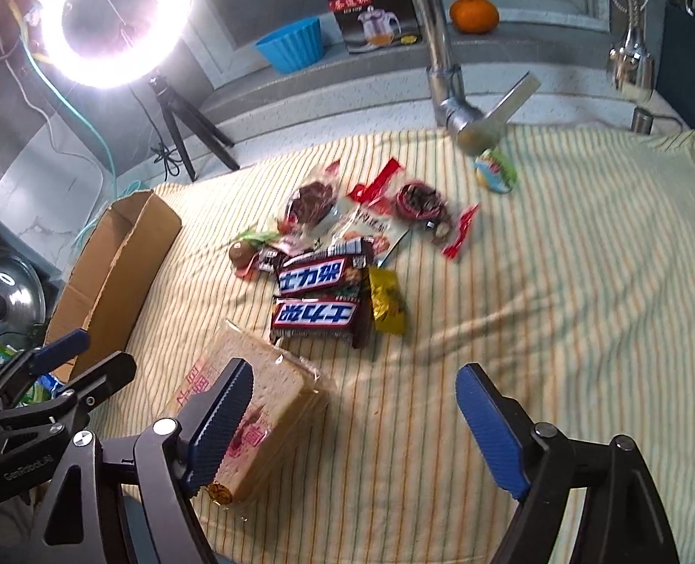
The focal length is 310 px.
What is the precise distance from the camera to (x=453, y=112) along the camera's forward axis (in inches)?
9.74

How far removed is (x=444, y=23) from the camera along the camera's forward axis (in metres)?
0.19

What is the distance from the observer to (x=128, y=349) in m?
0.29

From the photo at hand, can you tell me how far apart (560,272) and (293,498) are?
0.789 feet

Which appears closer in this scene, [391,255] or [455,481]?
[455,481]

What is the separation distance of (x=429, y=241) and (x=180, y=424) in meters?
0.20

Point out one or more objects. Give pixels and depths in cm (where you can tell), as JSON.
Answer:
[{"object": "gold packet", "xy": [387, 306], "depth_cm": 19.6}, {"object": "empty cardboard box", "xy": [111, 271], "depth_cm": 26.5}, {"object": "steel faucet", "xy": [445, 74], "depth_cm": 23.6}, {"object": "wrapped bread slice pack", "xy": [269, 407], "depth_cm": 17.3}, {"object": "tripod", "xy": [111, 28]}]

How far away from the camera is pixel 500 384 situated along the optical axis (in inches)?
6.54

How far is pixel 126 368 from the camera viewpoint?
136 mm

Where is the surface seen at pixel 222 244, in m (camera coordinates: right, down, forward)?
(-0.131, -0.039, 0.307)

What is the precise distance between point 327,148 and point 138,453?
353 mm

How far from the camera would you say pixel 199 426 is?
73 millimetres

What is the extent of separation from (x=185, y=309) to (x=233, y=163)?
0.27 m

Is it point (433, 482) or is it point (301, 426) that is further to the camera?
point (301, 426)

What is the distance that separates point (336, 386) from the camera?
0.656 ft

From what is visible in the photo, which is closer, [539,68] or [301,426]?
[301,426]

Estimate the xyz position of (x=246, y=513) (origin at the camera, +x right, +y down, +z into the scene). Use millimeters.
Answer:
(-74, 168, 171)

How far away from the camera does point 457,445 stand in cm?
15.7
